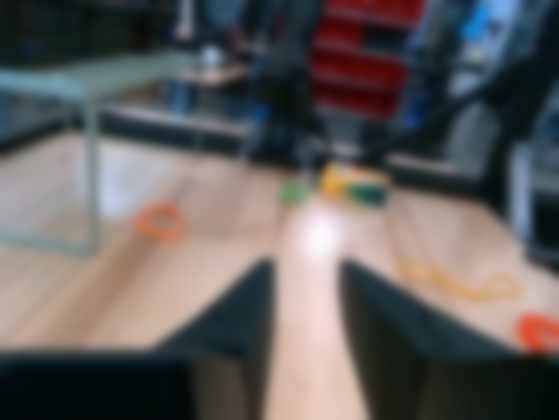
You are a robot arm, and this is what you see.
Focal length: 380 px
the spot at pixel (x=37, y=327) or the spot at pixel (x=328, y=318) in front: The spot at pixel (x=37, y=327).
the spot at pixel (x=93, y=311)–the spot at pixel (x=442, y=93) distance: 150.0 in.
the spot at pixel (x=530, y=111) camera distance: 22.2 in.
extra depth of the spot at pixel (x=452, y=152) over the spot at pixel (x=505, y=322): 125.7 in.
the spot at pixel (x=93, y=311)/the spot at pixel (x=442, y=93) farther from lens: The spot at pixel (x=442, y=93).
